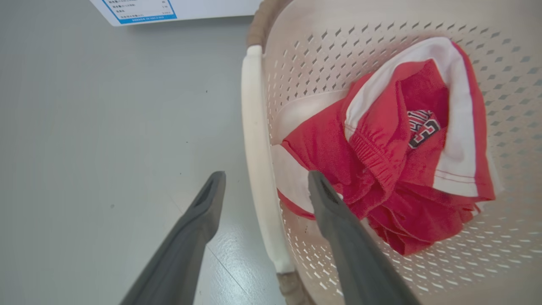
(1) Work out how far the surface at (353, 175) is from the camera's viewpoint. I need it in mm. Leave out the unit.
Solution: 179
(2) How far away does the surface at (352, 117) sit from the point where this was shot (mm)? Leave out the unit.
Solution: 173
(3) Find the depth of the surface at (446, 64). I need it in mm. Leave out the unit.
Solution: 183
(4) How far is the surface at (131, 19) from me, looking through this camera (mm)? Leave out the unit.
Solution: 228
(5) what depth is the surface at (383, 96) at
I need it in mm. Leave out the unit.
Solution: 162
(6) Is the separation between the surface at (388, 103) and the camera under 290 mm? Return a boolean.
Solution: True
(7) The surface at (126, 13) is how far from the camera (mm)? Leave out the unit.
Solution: 223
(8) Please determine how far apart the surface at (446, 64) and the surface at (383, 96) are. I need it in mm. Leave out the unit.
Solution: 83
